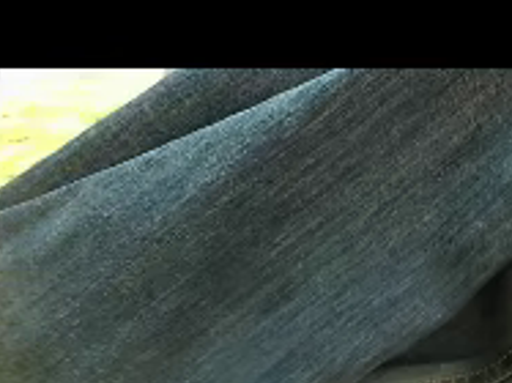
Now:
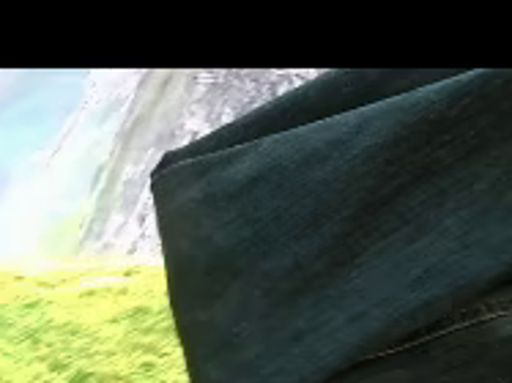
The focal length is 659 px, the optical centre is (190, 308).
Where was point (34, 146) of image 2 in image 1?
out of view
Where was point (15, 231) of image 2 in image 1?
out of view
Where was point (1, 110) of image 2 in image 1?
out of view
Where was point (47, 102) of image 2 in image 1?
out of view
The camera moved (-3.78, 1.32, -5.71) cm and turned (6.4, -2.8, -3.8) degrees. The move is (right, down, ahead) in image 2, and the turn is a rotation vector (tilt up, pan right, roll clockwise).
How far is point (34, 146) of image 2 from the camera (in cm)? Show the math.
In image 1: out of view, so can't triangulate
Estimated depth ≈ 49.2 cm
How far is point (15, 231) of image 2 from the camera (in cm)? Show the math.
In image 1: out of view, so can't triangulate
Estimated depth ≈ 47.5 cm
